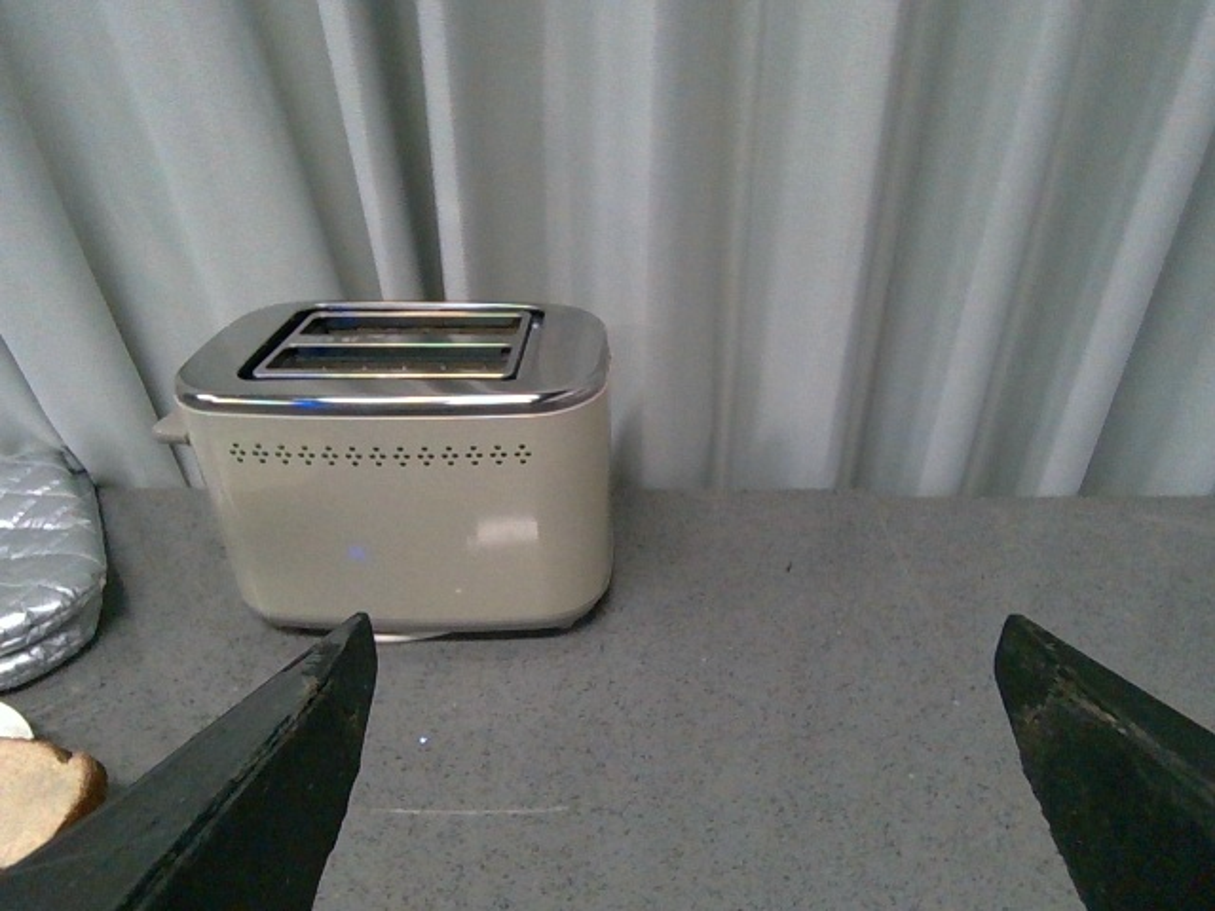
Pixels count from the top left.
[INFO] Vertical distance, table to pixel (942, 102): 0.308 meters
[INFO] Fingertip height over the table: 0.283 meters
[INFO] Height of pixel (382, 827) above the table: 0.000 meters
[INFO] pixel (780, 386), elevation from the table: 0.088 meters
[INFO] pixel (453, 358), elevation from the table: 0.185 meters
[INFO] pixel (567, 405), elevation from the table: 0.174 meters
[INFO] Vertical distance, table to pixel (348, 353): 0.184 meters
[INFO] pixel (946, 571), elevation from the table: 0.000 meters
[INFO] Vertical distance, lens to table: 0.353 meters
